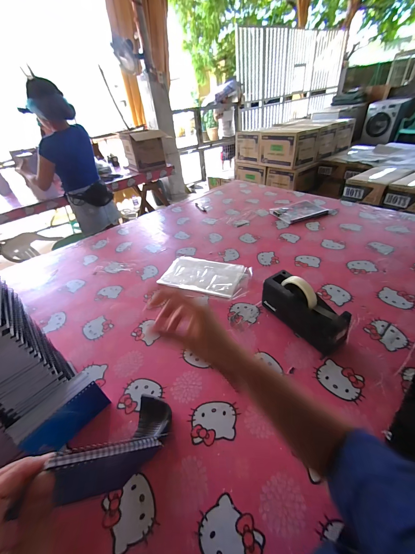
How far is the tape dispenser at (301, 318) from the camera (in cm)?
54.5
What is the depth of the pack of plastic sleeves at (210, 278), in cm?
76.1
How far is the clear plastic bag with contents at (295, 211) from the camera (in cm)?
107.6
